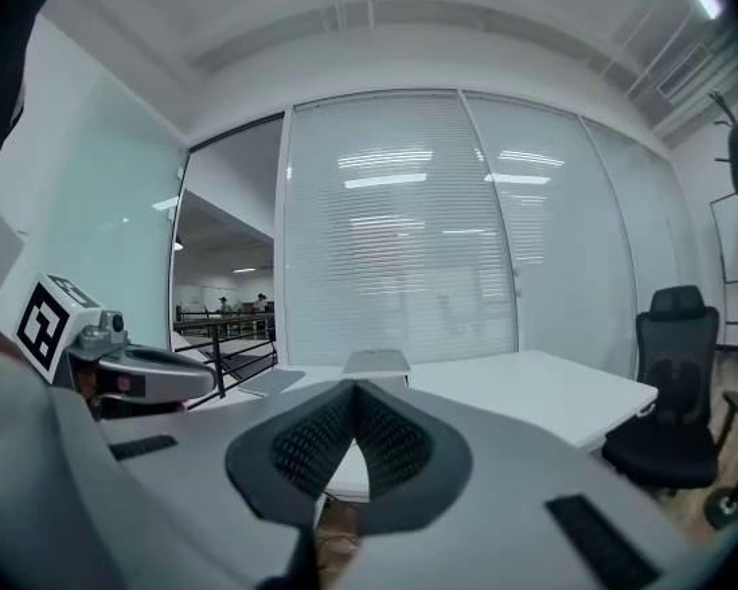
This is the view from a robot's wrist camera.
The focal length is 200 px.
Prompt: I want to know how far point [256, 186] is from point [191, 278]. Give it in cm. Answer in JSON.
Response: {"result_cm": 294.2}

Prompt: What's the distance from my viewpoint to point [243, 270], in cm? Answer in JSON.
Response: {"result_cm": 368.1}

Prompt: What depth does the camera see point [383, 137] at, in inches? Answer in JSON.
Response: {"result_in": 35.5}

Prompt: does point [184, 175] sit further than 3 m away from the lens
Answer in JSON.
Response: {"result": false}

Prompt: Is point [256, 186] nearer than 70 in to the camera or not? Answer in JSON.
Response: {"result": false}

